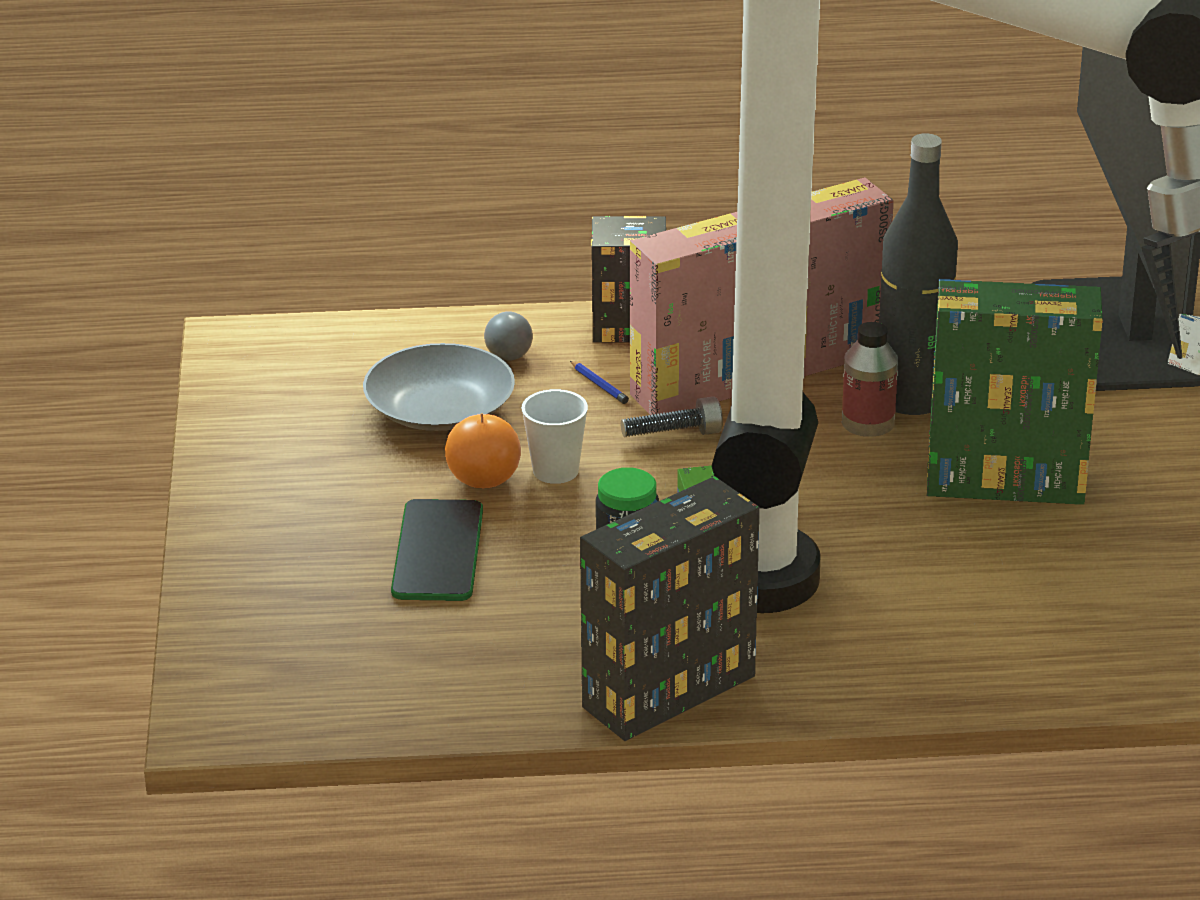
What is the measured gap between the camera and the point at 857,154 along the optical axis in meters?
5.020

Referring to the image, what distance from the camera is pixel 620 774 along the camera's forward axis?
12.169ft

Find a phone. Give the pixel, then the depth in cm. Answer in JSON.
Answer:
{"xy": [437, 550], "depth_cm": 298.0}

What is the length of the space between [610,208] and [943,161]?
56.3cm

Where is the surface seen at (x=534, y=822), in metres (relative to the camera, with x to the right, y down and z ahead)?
(-0.078, 0.441, 3.636)

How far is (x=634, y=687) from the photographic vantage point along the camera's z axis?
2.720 metres

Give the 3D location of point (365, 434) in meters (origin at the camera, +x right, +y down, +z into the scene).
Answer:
(-0.242, -0.016, 3.166)

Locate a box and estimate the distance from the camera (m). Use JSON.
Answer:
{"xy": [668, 607], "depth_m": 2.700}

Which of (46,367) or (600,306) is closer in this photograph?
(600,306)

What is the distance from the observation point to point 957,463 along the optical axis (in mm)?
3039

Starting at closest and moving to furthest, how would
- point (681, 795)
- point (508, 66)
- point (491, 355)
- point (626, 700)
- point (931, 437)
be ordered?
1. point (626, 700)
2. point (931, 437)
3. point (491, 355)
4. point (681, 795)
5. point (508, 66)

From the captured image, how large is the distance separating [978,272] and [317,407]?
1.744 m

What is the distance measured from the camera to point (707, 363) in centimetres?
317.9

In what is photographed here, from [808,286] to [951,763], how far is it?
79.2cm

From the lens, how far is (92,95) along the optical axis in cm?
521.5

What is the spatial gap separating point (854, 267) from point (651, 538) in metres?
0.635

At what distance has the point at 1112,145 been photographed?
3283 mm

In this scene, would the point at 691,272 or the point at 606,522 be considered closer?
the point at 606,522

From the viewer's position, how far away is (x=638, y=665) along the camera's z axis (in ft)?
8.891
